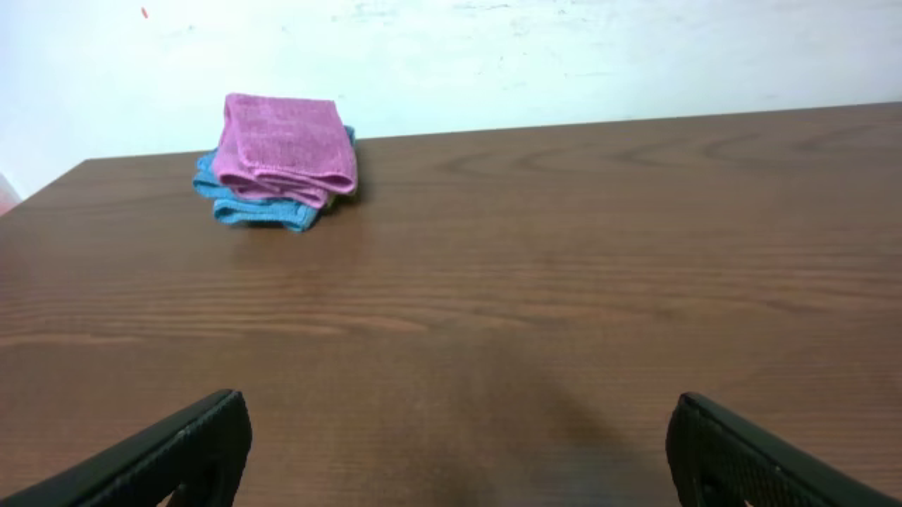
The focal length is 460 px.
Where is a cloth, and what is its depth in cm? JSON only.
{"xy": [286, 149], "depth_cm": 42.2}
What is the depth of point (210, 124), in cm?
64.7
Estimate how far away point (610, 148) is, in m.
0.538
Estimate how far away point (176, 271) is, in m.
0.416
